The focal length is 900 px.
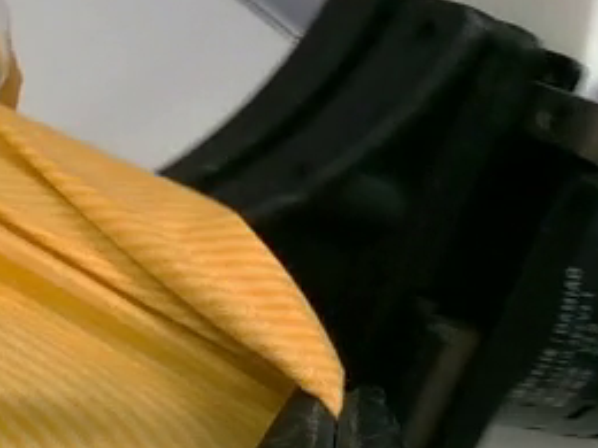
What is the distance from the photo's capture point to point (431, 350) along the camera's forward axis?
16.2 centimetres

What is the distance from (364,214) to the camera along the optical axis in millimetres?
163

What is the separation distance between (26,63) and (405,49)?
0.434 m

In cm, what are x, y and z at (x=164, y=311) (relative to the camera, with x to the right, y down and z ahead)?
(-2.2, 1.5, 15.1)

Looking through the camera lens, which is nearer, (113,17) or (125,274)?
(125,274)

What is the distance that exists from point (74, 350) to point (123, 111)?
17.31 inches

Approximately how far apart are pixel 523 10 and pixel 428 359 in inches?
2.94

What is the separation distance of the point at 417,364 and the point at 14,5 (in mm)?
490

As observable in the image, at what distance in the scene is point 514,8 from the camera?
0.608 ft

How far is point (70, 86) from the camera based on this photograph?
565 mm

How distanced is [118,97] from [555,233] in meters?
0.450

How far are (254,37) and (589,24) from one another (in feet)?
1.693

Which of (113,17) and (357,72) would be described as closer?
(357,72)

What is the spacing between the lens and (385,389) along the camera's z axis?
16.7 centimetres

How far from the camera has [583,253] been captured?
169 mm

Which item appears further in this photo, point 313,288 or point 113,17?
point 113,17

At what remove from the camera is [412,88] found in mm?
163

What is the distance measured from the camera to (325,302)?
16.8 centimetres

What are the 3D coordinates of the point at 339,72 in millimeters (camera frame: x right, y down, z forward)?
(8, -30, 179)

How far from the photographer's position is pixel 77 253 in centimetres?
14.9

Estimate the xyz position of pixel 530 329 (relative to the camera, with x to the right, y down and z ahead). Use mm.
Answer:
(44, 20, 166)
